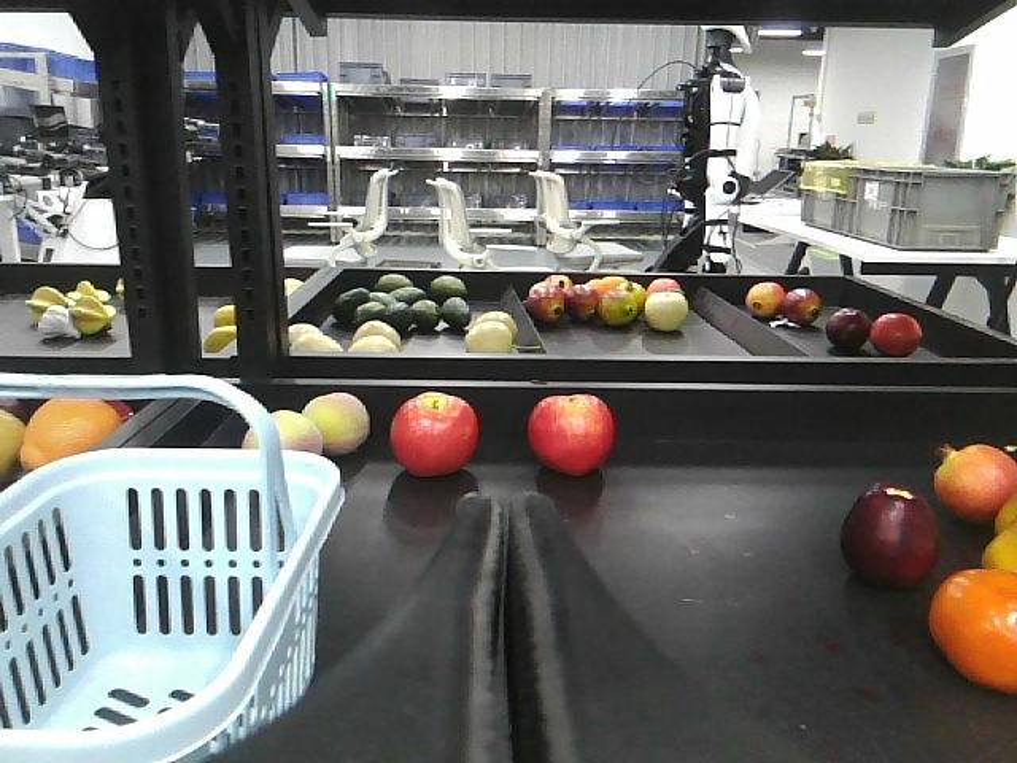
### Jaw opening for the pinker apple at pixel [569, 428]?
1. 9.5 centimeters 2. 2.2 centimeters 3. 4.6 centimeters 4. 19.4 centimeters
1. 9.5 centimeters

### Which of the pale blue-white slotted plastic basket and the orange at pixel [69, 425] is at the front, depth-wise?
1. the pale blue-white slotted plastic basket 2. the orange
1. the pale blue-white slotted plastic basket

